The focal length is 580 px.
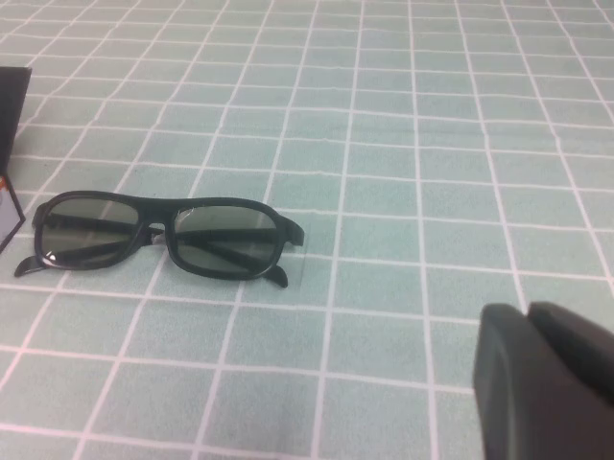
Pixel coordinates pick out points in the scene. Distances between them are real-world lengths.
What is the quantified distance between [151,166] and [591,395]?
1.207 feet

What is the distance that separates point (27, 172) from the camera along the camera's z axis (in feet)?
1.311

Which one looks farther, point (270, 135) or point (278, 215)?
point (270, 135)

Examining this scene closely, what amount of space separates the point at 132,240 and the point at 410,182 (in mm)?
181

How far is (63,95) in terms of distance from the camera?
0.480 meters

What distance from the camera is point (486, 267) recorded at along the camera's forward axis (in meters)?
0.327

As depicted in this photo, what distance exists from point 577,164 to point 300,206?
0.194 metres

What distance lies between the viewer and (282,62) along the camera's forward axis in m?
0.527

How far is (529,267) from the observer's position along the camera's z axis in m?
0.326

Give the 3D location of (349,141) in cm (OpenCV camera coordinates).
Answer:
(3.3, -7.4, 42.7)

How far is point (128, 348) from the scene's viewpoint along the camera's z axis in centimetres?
28.6

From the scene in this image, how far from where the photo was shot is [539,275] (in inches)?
12.67

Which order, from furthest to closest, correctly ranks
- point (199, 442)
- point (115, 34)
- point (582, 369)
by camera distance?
1. point (115, 34)
2. point (199, 442)
3. point (582, 369)

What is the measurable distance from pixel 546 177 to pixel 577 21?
0.288 m

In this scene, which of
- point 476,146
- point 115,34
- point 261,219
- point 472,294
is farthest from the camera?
point 115,34

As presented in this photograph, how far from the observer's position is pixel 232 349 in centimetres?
28.5

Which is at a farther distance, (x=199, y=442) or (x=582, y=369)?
(x=199, y=442)

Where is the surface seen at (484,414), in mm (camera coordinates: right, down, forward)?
(35, 33, 113)

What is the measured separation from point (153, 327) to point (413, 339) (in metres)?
0.131

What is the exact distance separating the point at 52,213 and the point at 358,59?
30.4cm

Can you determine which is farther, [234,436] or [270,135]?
[270,135]

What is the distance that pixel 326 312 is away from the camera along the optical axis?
11.91 inches

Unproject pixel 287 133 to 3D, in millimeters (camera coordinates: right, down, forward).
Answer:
(-13, -82, 437)
